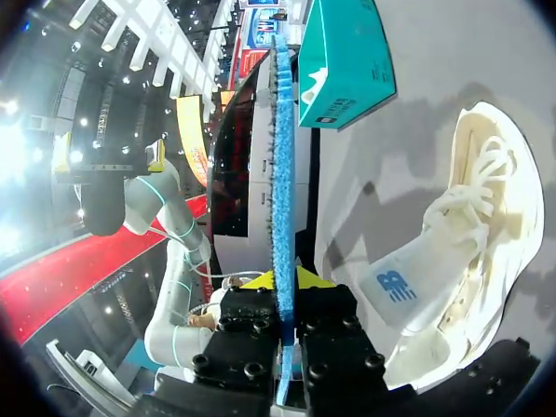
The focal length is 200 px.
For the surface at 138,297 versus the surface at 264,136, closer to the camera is the surface at 264,136.
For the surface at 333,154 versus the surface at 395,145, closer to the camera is the surface at 395,145.
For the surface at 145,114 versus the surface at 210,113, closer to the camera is the surface at 145,114.
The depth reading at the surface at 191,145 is 6.04 metres.
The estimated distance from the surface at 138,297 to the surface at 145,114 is 5.87 metres.
